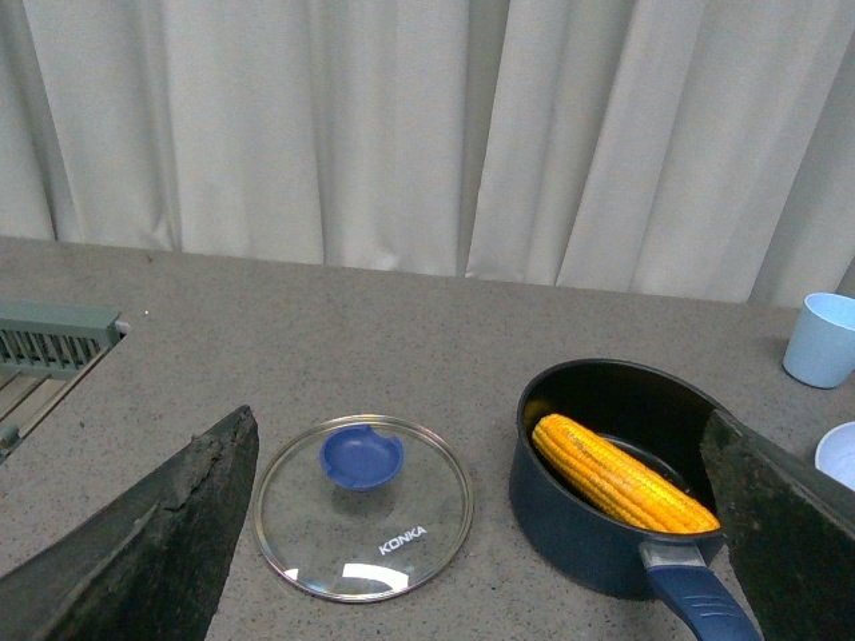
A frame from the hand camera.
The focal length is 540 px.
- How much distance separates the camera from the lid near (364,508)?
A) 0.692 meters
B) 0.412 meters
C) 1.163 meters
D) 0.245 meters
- B) 0.412 meters
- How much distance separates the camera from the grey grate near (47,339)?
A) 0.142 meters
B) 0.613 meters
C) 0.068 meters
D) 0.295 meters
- B) 0.613 meters
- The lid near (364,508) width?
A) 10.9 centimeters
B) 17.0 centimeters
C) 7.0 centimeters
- B) 17.0 centimeters
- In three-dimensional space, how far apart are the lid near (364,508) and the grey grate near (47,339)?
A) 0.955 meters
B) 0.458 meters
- B) 0.458 meters
